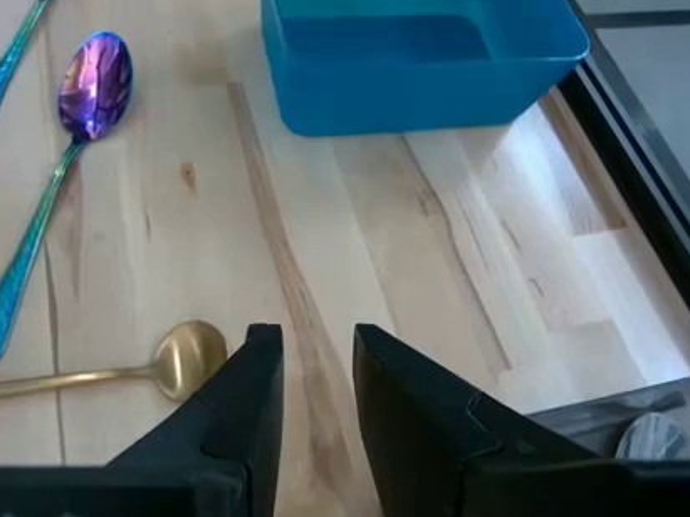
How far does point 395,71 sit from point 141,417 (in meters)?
0.224

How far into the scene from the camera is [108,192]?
0.298 meters

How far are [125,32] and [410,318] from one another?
266mm

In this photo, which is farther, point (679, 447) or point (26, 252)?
point (679, 447)

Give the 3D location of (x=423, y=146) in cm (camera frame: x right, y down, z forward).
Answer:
(5.0, -7.3, 36.6)

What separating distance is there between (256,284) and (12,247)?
5.18 inches

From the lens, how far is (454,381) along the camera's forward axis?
84 mm

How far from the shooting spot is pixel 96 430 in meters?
0.242

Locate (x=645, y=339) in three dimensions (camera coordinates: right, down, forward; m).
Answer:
(0.171, 0.047, 0.335)

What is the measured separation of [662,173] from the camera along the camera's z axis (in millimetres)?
375

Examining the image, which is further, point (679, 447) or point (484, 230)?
point (484, 230)

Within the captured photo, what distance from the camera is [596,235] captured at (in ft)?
1.191

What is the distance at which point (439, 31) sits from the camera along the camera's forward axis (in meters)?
0.420

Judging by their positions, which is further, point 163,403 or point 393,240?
point 393,240

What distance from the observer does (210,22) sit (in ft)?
1.231

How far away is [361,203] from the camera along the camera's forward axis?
334 millimetres

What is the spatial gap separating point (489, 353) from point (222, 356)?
0.145 metres

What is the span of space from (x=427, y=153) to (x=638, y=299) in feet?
0.503

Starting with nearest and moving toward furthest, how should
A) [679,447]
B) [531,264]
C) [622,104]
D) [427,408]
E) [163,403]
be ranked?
[427,408], [163,403], [679,447], [531,264], [622,104]

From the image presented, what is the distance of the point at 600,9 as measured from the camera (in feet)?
6.393

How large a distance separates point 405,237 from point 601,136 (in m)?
0.166

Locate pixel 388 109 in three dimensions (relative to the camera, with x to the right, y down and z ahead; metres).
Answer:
(0.025, -0.090, 0.338)

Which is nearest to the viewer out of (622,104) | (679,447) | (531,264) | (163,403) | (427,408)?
(427,408)
